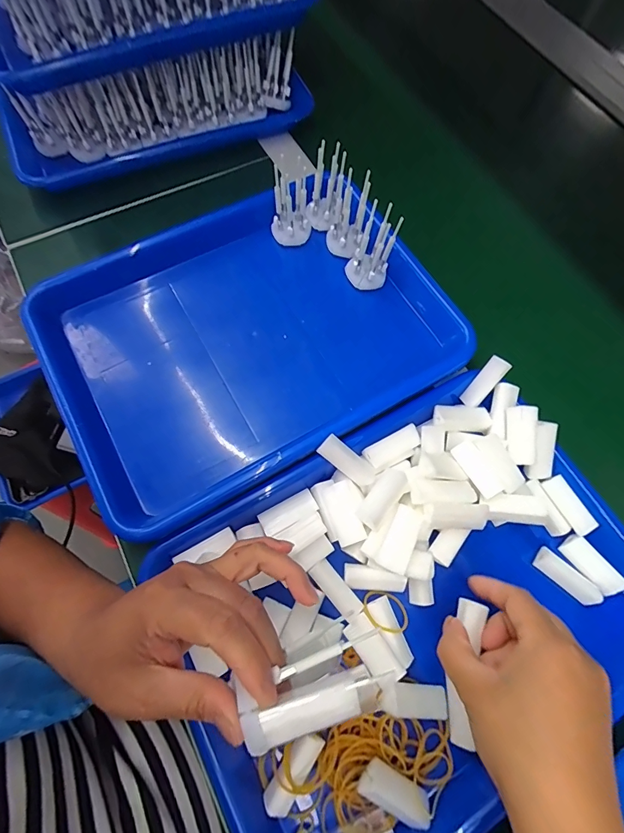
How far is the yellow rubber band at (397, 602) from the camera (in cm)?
28.5
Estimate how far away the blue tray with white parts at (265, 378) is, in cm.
34.7
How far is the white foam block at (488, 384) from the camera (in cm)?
32.6
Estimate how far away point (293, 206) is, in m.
0.359
